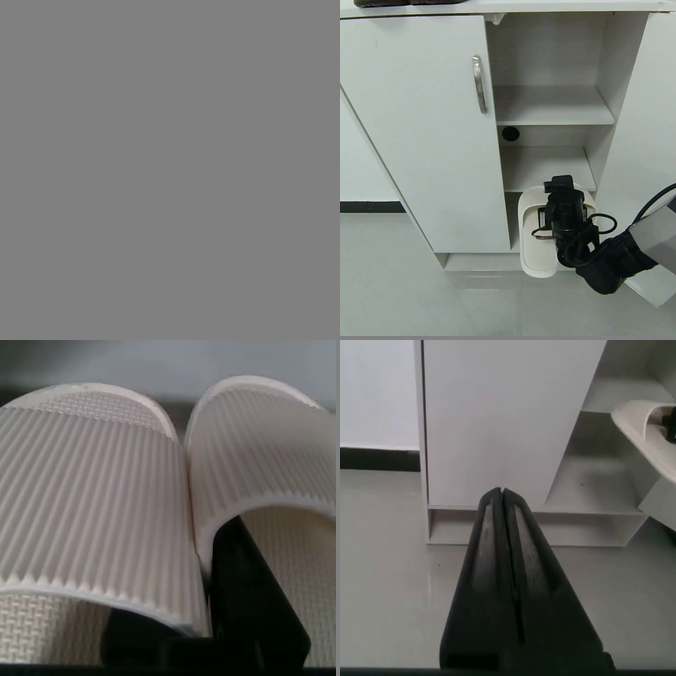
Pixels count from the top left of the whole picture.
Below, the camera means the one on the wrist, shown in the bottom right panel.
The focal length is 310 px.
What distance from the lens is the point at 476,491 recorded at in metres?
0.630

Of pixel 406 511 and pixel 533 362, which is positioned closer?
pixel 533 362

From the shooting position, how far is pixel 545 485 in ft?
2.144

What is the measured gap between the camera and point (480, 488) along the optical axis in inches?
24.61

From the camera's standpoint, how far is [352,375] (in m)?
0.681

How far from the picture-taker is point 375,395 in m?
0.723

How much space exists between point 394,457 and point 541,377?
0.526 metres

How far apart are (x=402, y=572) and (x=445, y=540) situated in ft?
0.442

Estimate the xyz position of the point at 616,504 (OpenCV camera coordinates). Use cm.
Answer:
(26.5, -0.8, 77.5)

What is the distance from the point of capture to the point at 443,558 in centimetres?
73.3

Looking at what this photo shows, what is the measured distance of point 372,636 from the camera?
22.97 inches

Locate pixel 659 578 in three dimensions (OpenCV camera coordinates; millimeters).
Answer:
(399, 188, 838)

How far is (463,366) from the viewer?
444 millimetres

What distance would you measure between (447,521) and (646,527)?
1.923 ft

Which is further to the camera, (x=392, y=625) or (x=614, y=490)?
(x=614, y=490)

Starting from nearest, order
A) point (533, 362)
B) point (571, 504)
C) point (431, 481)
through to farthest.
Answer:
point (533, 362) < point (431, 481) < point (571, 504)

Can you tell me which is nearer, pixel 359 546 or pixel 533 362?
pixel 533 362

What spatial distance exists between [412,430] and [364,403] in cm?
13.6

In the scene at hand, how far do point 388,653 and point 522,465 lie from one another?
1.514 ft

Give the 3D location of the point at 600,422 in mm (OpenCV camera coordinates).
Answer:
(253, -240, 876)

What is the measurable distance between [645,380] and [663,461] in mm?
409

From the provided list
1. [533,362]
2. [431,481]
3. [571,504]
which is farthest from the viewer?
[571,504]

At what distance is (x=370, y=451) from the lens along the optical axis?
2.676 feet
